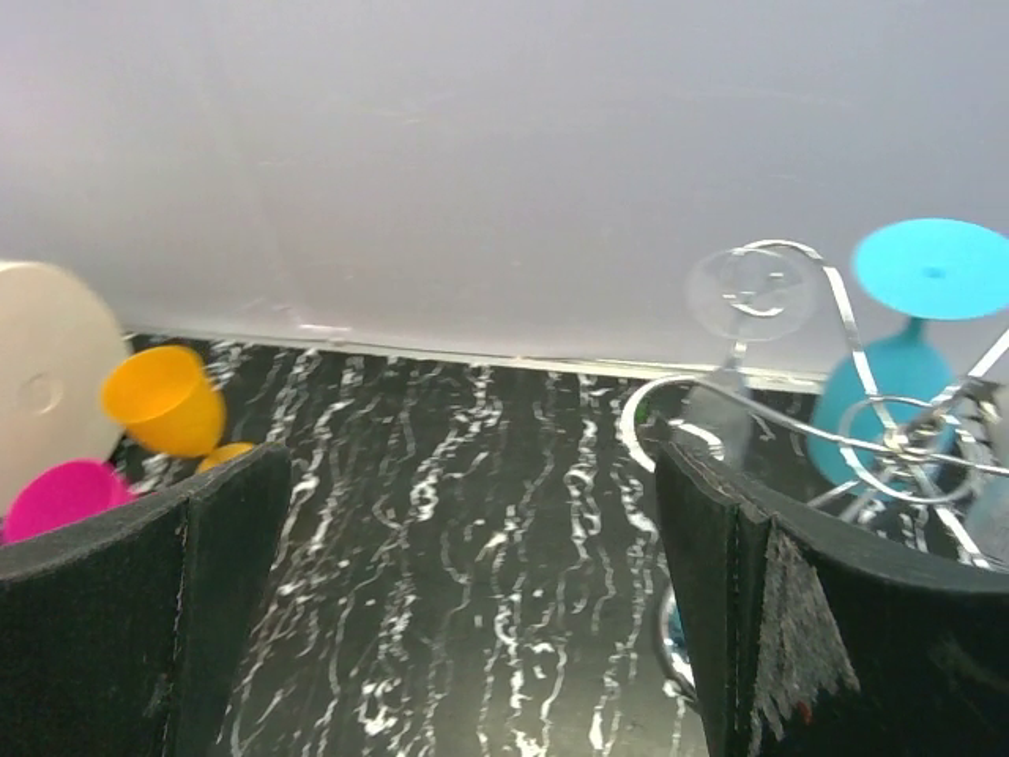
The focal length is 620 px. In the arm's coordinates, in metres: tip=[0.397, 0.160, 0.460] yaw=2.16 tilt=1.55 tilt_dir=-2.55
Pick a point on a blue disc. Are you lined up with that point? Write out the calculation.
Blue disc: pixel (937, 268)
Where the gripper would land if lowered straight down: (543, 743)
Error right in the image ≈ 0.222 m
Error up in the image ≈ 0.155 m
Image right, in the arm's axes = (cos(yaw), sin(yaw)) = (cos(2.16), sin(2.16)) = (-0.556, 0.831)
Image up, in the arm's axes = (-sin(yaw), cos(yaw)) = (-0.831, -0.556)
Move = error right × image right + error up × image up = 0.222 × (-0.556, 0.831) + 0.155 × (-0.831, -0.556) = (-0.252, 0.098) m
Goal = tip + move = (0.397, 0.160) + (-0.252, 0.098) = (0.145, 0.258) m
Length of the move = √((-0.252)² + 0.098²) = 0.270 m
Lined up (within 0.02 m)? 0.270 ≥ 0.02, so no
